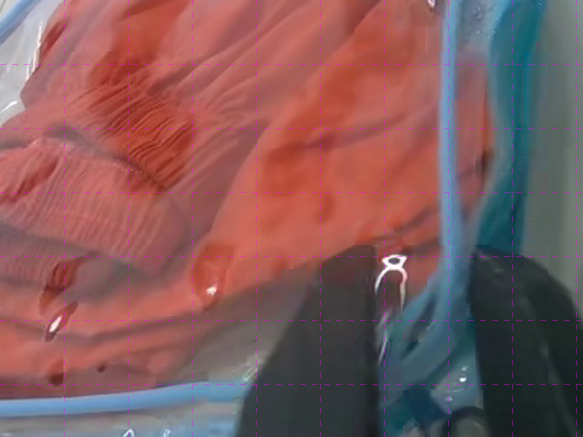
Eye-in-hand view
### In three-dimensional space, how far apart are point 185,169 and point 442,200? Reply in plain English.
Somewhere around 73 millimeters.

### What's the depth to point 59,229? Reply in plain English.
It's about 156 millimeters away.

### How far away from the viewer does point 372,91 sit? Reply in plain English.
132 millimeters from the camera.

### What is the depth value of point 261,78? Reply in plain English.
Point 261,78 sits about 154 millimeters away.

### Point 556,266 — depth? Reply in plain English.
Around 127 millimeters.

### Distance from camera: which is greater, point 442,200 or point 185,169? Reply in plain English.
Point 185,169.

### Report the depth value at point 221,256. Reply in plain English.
Somewhere near 132 millimeters.

